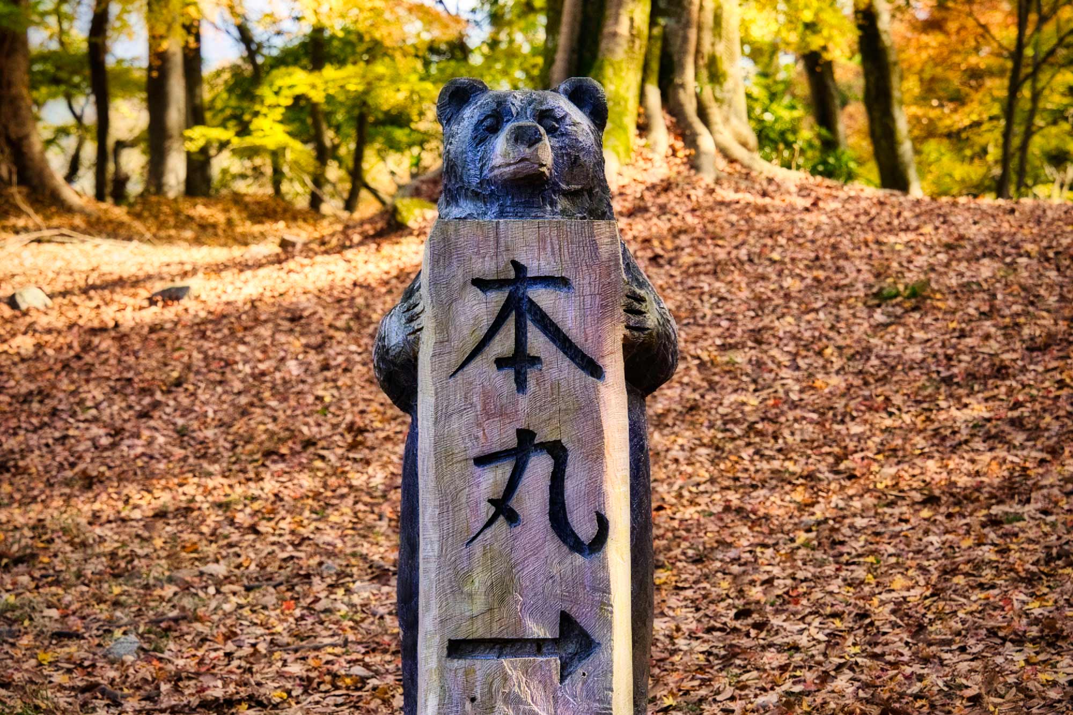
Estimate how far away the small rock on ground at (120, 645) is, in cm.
588.3
